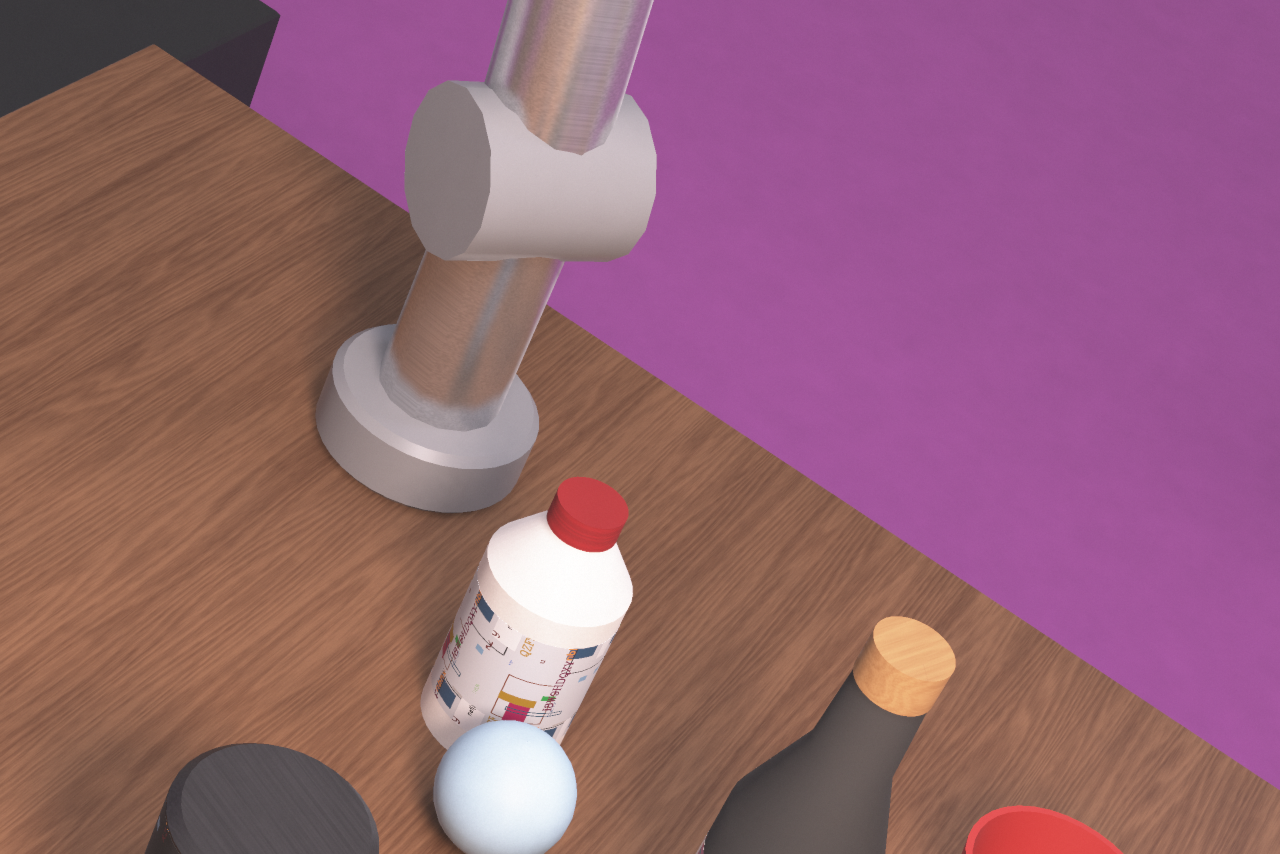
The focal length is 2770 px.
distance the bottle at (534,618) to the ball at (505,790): 0.07 m
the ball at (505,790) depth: 1.07 m
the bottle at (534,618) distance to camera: 1.09 m
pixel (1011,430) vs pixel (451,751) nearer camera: Pixel (451,751)
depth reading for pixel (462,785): 1.07 m
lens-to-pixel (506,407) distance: 1.28 m
